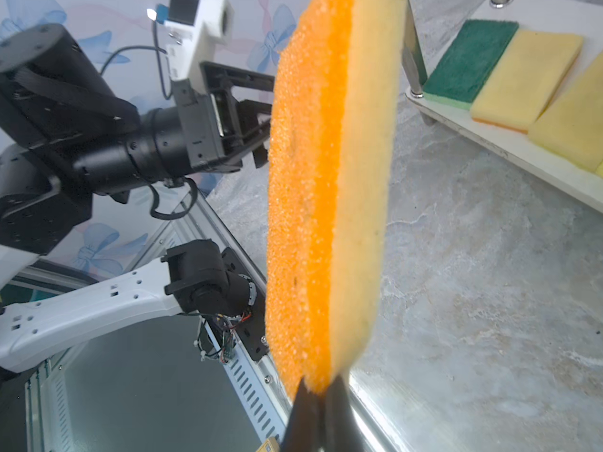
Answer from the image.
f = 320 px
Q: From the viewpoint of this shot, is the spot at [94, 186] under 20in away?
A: Yes.
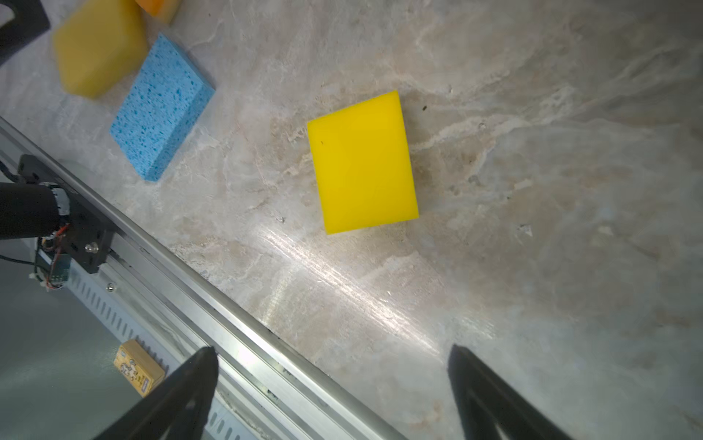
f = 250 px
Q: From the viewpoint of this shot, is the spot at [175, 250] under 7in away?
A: No.
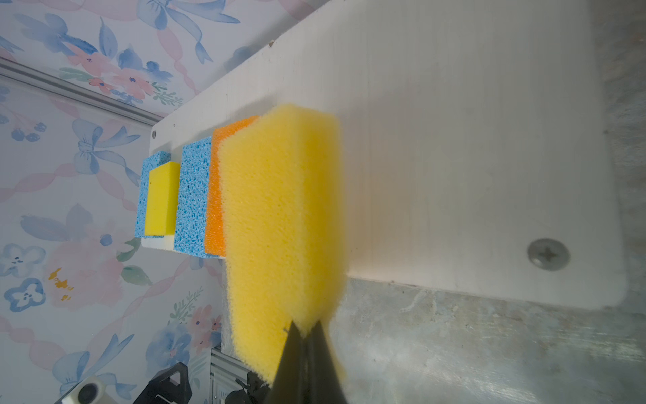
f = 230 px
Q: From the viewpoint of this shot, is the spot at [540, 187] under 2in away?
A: No.
